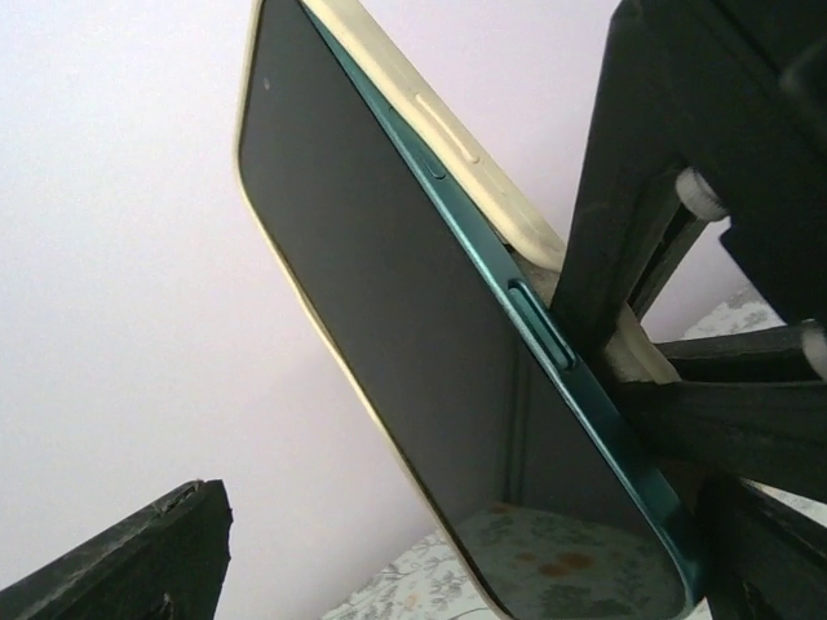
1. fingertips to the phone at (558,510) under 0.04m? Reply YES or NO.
YES.
